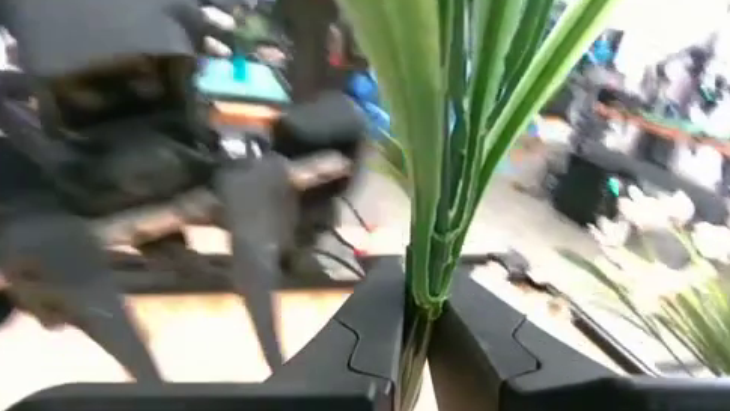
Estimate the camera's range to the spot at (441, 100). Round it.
8 centimetres
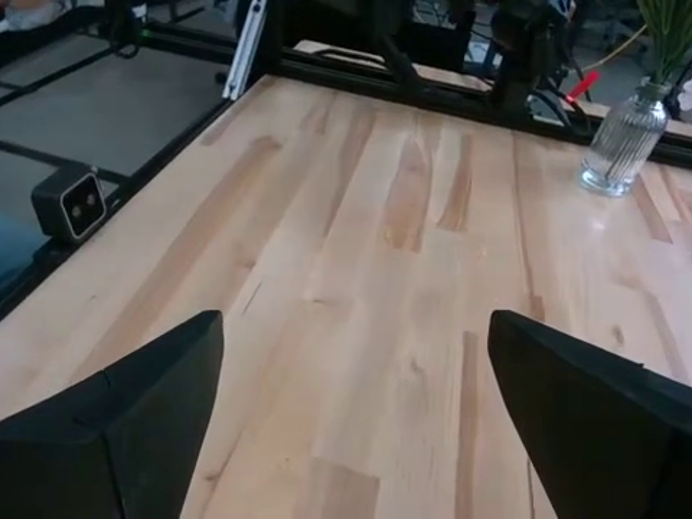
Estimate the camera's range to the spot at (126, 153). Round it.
183 centimetres
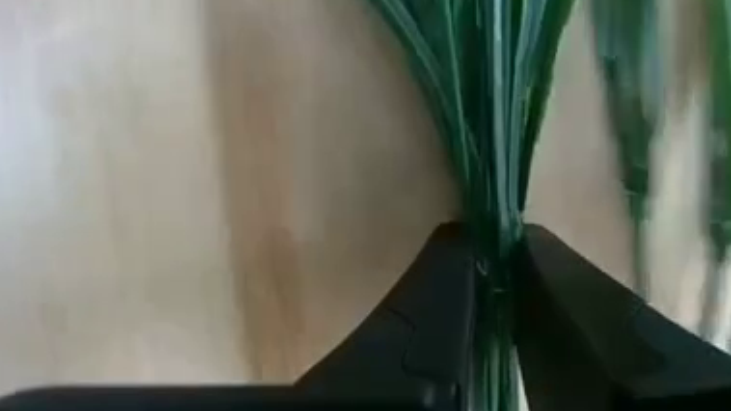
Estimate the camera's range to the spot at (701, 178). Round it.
12 centimetres
